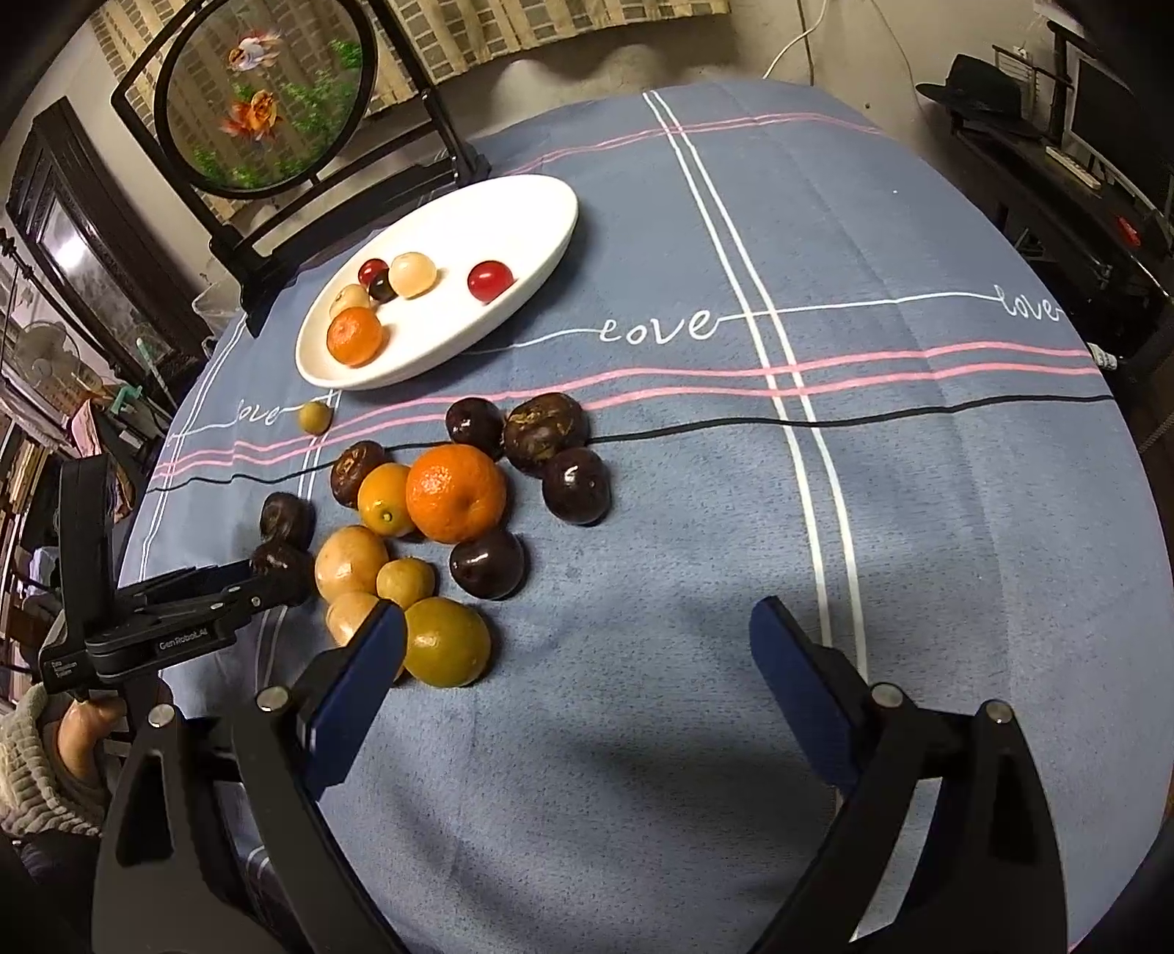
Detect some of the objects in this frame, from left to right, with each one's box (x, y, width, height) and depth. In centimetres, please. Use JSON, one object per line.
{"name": "brown chestnut", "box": [259, 492, 55, 58], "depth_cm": 24.3}
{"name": "white oval plate", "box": [296, 175, 282, 215], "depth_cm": 32.2}
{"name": "tan round fruit", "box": [298, 401, 35, 35], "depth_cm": 28.8}
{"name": "tan round fruit", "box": [315, 525, 73, 77], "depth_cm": 20.2}
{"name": "tan round fruit", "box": [325, 591, 53, 56], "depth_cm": 17.2}
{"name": "tan round fruit", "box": [329, 284, 43, 35], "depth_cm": 31.9}
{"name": "brown chestnut", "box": [330, 440, 59, 69], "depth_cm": 23.8}
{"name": "tan round fruit", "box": [357, 463, 58, 74], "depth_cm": 20.1}
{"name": "red cherry", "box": [358, 258, 31, 30], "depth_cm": 34.3}
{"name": "tan round fruit", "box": [376, 558, 60, 52], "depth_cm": 19.4}
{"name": "tan round fruit", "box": [388, 252, 50, 47], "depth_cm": 31.0}
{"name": "tan round fruit", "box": [404, 597, 88, 91], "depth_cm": 16.2}
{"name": "red cherry", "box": [467, 260, 47, 44], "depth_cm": 26.8}
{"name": "brown chestnut", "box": [503, 393, 86, 84], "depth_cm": 20.5}

